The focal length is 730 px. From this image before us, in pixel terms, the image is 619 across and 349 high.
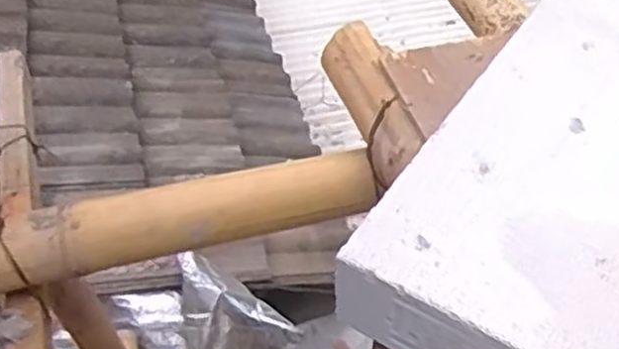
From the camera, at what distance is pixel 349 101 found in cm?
92.3

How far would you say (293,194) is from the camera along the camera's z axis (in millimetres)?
939

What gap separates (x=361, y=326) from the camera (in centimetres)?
45.0

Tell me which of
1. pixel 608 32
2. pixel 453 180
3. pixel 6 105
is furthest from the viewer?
pixel 6 105

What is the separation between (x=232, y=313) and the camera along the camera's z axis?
202.9cm

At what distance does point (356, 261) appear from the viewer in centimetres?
42.6

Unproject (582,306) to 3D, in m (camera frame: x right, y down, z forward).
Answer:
(0.155, 0.075, 0.400)

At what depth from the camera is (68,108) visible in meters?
2.291

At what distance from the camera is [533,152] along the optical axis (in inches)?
19.12

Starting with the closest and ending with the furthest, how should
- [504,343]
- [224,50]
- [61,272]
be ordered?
[504,343]
[61,272]
[224,50]

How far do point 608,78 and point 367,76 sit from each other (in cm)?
40.7

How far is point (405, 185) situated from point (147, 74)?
7.429ft

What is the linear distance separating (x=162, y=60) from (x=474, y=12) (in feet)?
6.072

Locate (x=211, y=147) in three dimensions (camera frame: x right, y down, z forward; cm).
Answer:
(-30.6, -8.6, 238.5)

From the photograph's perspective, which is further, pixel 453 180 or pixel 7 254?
pixel 7 254

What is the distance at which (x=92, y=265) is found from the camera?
2.802 feet

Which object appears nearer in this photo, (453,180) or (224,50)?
(453,180)

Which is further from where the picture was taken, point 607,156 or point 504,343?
point 607,156

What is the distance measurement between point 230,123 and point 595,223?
211.4 centimetres

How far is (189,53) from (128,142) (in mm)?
608

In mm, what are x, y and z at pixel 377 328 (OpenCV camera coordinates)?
(43, 95, 447)

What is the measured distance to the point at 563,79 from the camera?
530mm

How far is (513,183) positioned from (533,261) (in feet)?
0.201
